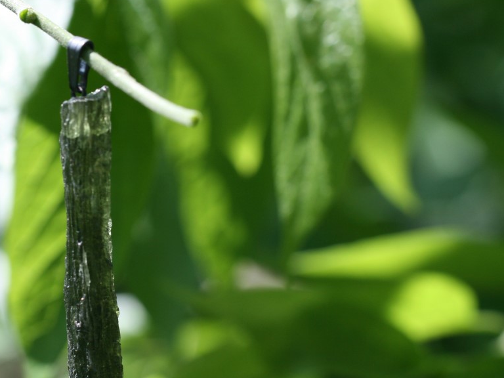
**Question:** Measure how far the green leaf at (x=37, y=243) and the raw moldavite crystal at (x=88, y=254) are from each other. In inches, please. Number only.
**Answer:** 1.5

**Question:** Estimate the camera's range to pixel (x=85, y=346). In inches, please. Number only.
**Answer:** 5.7

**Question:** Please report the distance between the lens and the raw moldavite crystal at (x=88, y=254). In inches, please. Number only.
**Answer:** 5.7

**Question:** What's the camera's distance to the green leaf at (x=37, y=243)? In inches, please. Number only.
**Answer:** 7.1

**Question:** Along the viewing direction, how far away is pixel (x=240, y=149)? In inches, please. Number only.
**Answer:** 8.7

